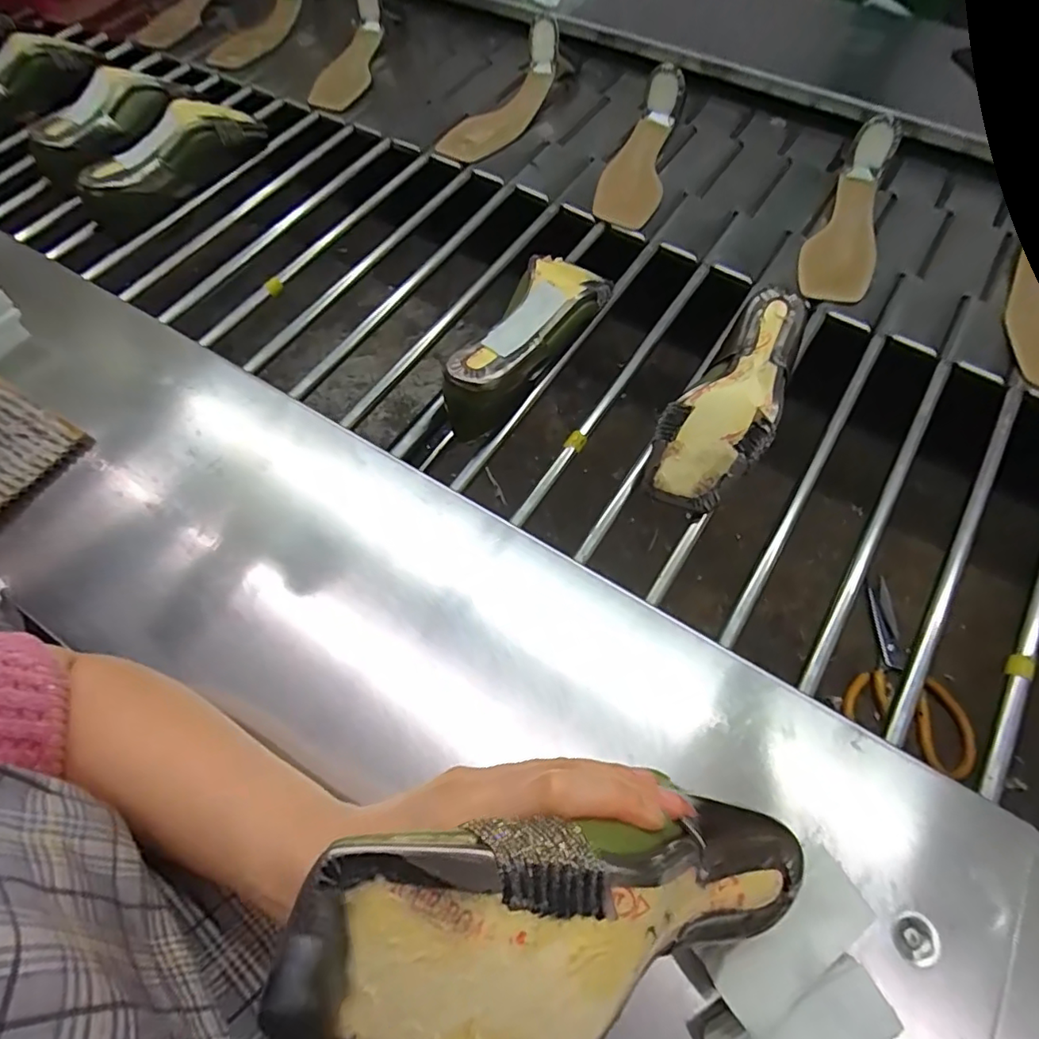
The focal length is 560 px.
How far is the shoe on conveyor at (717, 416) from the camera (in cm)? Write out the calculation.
Opposite edges: (805, 302), (654, 497)
True size across the line of sight ≈ 21.9 cm
Apparent size = sqrt((805 - 654)^2 + (497 - 302)^2) = 247 px
Distance from the camera = focal length * true size / apparent size = 560 * 21.9 / 247 = 49.7 cm
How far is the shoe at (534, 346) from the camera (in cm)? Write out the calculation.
Opposite edges: (591, 272), (454, 437)
True size across the line of sight ≈ 20.5 cm
Apparent size = sqrt((591 - 454)^2 + (437 - 272)^2) = 214 px
Distance from the camera = focal length * true size / apparent size = 560 * 20.5 / 214 = 53.6 cm
